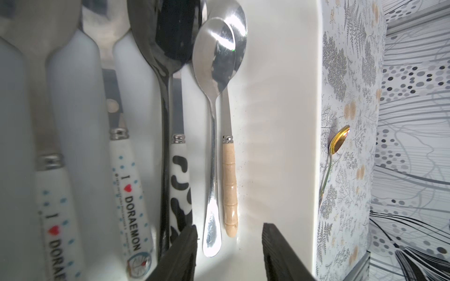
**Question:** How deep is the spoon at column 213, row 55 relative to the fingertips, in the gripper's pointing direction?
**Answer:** Something like 59 mm.

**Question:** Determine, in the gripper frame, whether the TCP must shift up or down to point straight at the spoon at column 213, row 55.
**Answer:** It's up.

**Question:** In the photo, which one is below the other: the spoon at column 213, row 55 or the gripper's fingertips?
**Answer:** In the photo, the gripper's fingertips are below the spoon at column 213, row 55.

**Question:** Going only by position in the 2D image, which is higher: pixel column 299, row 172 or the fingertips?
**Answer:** In the 2D image, pixel column 299, row 172 appears higher than the fingertips.

